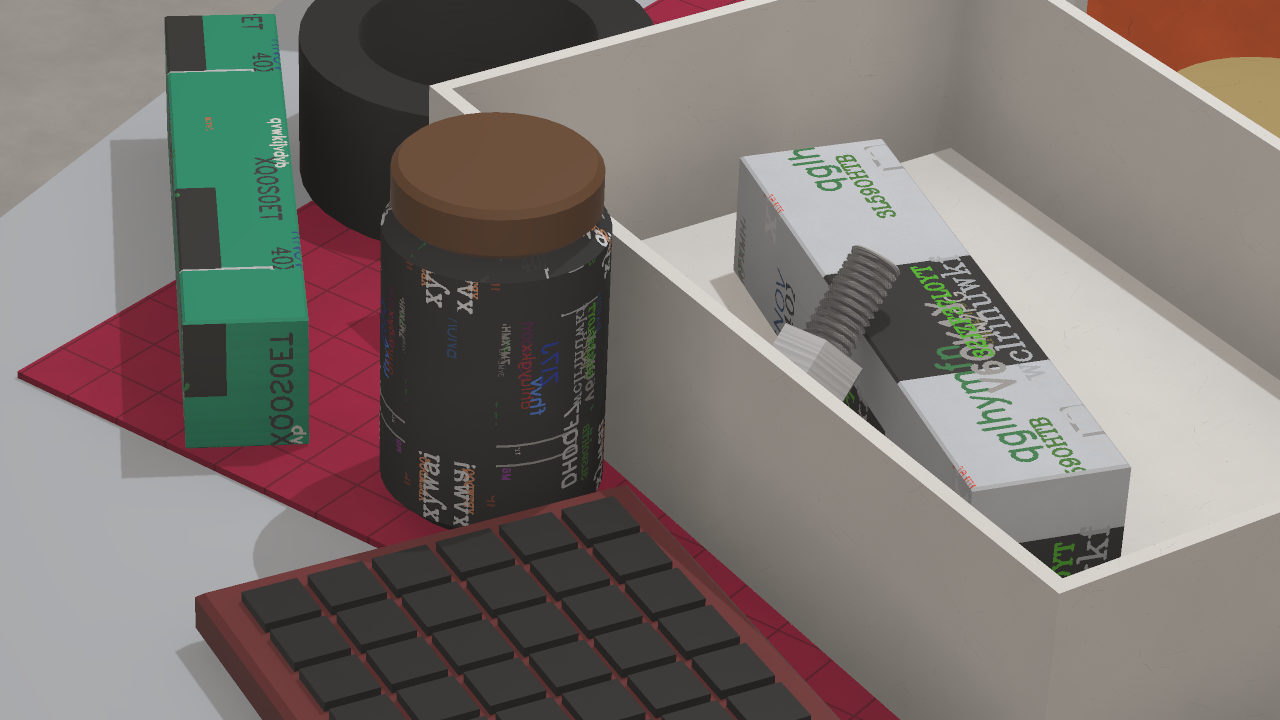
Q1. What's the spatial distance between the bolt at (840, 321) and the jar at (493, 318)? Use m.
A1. roughly 0.11 m

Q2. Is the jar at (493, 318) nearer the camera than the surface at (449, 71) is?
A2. yes

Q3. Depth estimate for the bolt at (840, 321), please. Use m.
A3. roughly 1.17 m

